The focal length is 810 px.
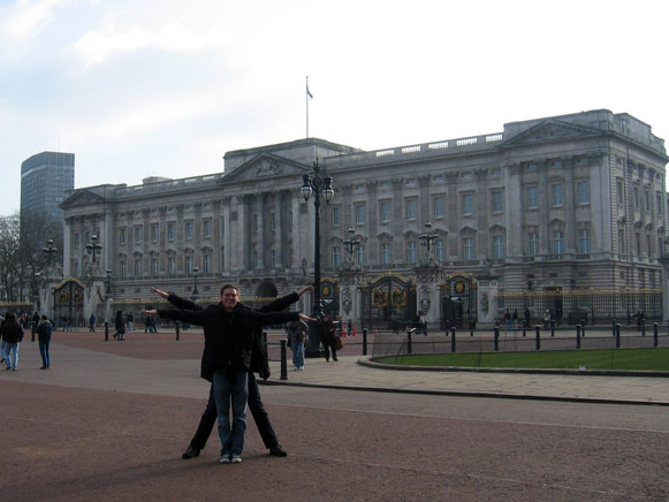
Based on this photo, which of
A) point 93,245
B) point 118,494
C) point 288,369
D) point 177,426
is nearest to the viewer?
point 118,494

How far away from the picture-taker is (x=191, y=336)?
169 ft

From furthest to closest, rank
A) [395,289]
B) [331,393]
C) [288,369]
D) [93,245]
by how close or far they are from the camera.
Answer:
[93,245] > [395,289] > [288,369] > [331,393]

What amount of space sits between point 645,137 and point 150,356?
61.2 m

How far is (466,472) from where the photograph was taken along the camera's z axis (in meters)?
8.55

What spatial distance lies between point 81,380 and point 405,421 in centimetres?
1157

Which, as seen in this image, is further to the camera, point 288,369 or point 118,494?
point 288,369

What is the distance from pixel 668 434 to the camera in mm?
10773

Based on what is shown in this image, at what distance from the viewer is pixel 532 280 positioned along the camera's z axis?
7169cm

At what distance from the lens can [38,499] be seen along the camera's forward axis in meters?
7.76

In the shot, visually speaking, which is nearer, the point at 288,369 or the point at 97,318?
the point at 288,369

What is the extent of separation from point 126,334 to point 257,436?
4861 centimetres

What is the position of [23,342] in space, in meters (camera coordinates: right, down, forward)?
(-17.61, 5.19, 45.78)

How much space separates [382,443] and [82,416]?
5775 mm

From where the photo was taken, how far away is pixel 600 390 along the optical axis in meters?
16.0

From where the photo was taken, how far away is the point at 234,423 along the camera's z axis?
9.29m

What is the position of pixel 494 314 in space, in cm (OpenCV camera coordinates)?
(928, 371, 4687)

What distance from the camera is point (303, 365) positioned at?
24.1 m

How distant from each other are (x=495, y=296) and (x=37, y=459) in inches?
1573

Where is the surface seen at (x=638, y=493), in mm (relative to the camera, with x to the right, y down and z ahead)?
(2850, 2273, 7578)

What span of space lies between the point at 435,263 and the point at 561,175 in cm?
2845

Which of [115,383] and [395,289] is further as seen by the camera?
[395,289]

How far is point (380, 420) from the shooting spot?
41.1 ft
